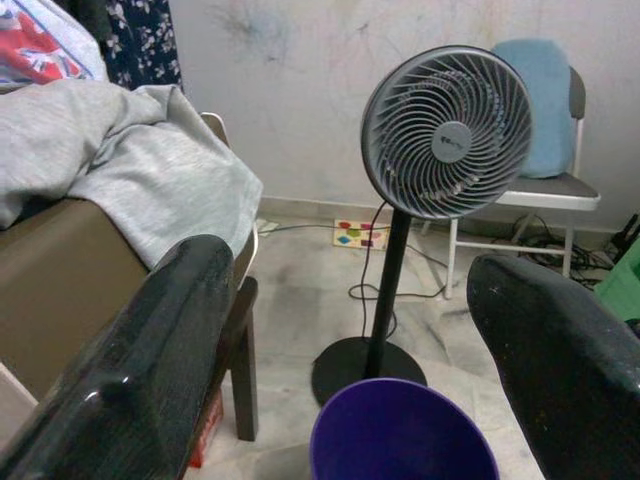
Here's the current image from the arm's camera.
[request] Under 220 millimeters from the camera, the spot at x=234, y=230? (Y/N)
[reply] N
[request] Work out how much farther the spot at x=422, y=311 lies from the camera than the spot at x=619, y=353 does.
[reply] Around 1244 millimeters
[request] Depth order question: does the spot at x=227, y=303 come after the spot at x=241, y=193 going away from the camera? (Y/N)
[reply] N
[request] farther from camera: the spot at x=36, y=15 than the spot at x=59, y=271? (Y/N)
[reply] Y
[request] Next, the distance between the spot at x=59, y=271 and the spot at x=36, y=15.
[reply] Around 311 millimeters
